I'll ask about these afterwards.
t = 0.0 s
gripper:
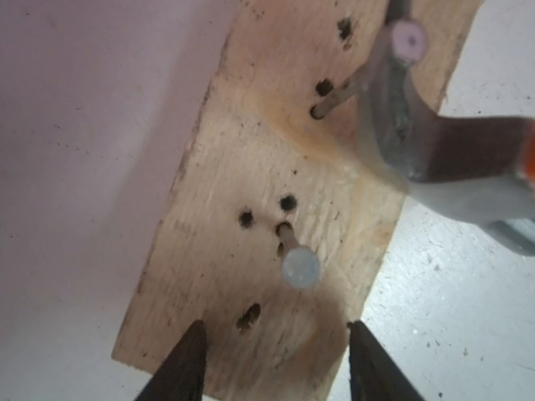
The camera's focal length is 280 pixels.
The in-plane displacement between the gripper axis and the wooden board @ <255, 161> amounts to 0.007 meters left and 0.050 meters up.
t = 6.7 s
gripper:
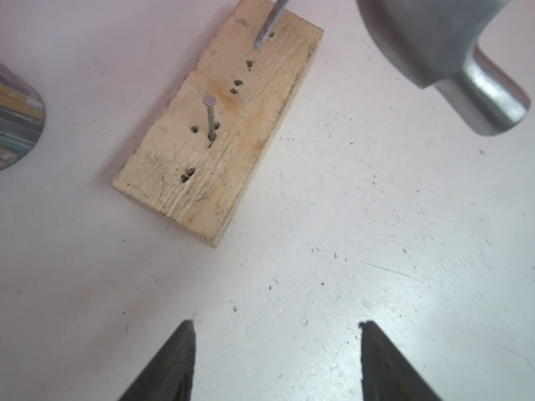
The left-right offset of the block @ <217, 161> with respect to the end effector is 0.042 meters left.
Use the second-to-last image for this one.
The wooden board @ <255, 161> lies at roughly 0.097 meters from the camera.
